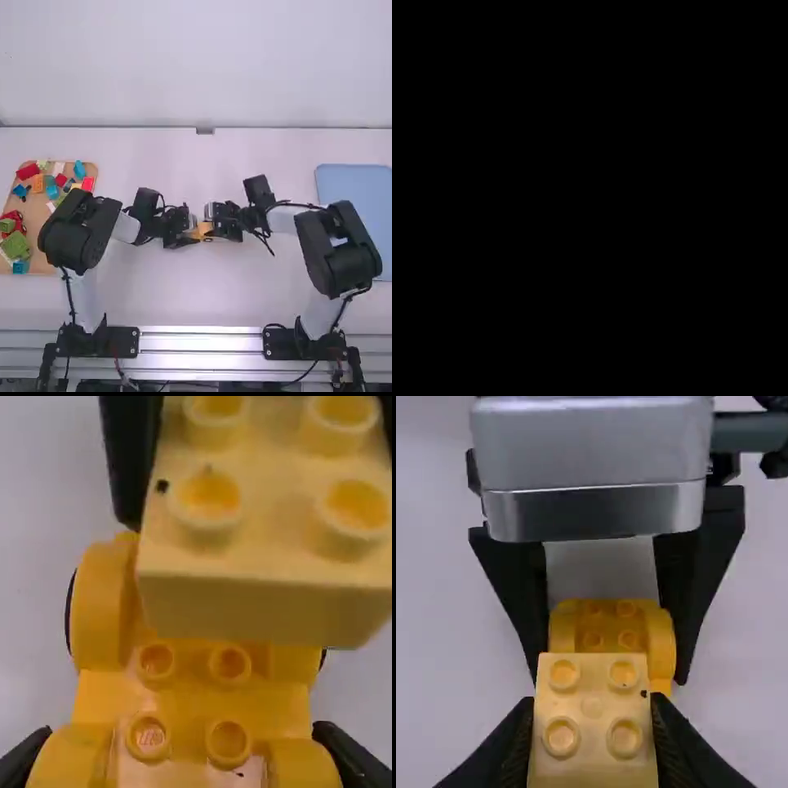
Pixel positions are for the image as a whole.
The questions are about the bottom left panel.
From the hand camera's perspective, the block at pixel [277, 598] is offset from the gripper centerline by 5.0 cm up.
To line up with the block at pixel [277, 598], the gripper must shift right.
